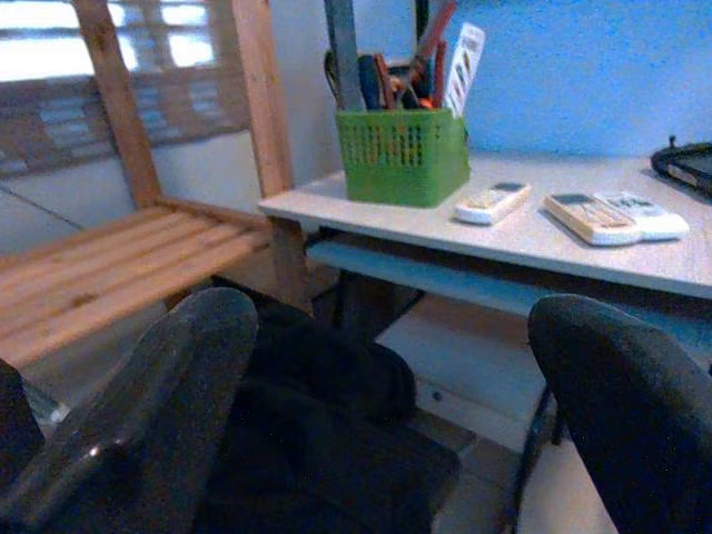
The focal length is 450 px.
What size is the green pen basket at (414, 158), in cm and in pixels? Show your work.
Real span ≈ 17.3 cm
Endpoints: (343, 160), (467, 157)
Apparent span = √((467 − 343)² + (160 − 157)²) = 124 px
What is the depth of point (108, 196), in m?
0.89
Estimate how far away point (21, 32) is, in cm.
74.4
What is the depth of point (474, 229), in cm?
48.9
